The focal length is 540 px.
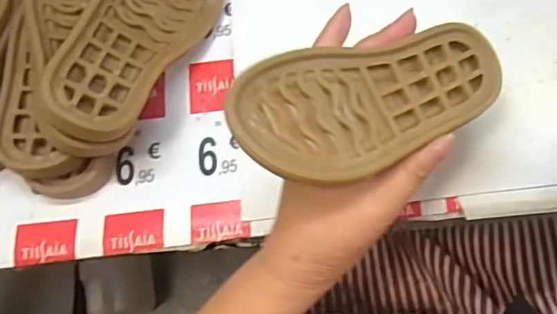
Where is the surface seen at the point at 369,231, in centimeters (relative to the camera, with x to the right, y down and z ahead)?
(4.7, 3.8, 27.3)

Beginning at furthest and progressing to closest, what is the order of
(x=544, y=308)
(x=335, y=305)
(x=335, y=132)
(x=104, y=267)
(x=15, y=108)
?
(x=104, y=267)
(x=335, y=305)
(x=544, y=308)
(x=15, y=108)
(x=335, y=132)

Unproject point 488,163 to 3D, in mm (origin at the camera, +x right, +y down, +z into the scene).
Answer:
(142, 5, 348)

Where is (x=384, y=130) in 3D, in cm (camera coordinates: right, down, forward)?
(5.5, -1.4, 27.2)

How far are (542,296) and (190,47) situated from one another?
37.0cm

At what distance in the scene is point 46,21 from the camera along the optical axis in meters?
0.367

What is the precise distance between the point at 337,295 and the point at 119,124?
292mm

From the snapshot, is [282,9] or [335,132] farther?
[282,9]

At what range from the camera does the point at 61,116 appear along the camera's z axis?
1.070ft

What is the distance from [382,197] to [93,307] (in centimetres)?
81.8

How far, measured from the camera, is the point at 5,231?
384 mm

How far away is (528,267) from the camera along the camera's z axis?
0.491 metres

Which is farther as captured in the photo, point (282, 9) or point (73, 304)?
point (73, 304)

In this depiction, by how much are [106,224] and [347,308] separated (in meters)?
0.257

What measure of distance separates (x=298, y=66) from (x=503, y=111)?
0.560 ft

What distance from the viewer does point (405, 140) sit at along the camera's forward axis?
27.2 cm

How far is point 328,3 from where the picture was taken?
1.316 feet

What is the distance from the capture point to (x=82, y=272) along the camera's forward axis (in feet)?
3.254

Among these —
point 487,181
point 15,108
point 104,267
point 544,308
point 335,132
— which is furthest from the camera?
point 104,267

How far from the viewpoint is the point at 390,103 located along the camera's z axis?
28.2 centimetres

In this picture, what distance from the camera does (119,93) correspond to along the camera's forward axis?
35.6 cm

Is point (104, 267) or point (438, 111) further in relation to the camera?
point (104, 267)

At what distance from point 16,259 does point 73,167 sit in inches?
2.64
